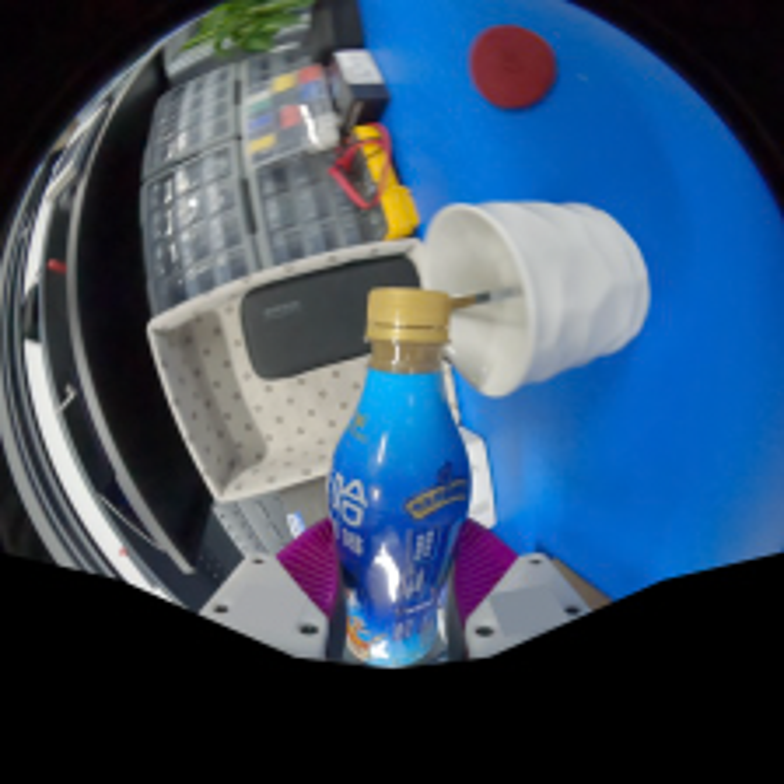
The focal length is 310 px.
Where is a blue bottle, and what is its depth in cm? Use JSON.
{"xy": [400, 470], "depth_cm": 8.6}
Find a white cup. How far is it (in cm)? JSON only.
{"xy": [582, 281], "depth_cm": 9.1}
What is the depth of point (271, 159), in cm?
29.8
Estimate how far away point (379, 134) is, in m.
0.280
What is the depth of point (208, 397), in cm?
37.3
